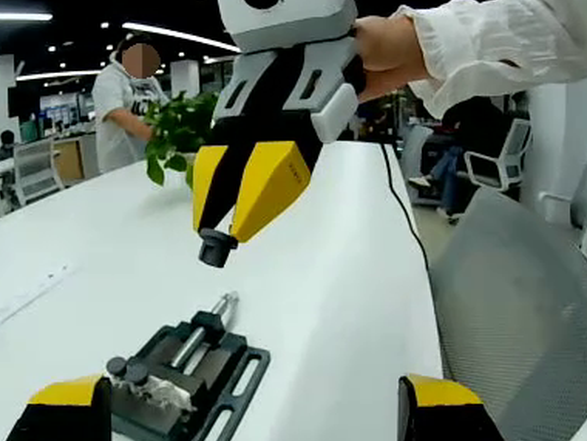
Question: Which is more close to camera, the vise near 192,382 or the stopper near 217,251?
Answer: stopper

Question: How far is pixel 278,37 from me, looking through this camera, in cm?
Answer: 18

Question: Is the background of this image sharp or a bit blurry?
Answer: The background looks a bit blurry and low in detail.

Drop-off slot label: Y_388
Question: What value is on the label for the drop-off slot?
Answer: The drop-off slot label reads Y_388.

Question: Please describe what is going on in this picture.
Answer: A hand holds a gripper with yellow-tipped jaws gripping a small dark part above a white table, in an office with people in the background.

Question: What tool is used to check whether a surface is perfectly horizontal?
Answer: A spirit level

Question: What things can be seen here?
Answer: Gripper, vise, small dark parts, white table, green plant, chairs, people, cable

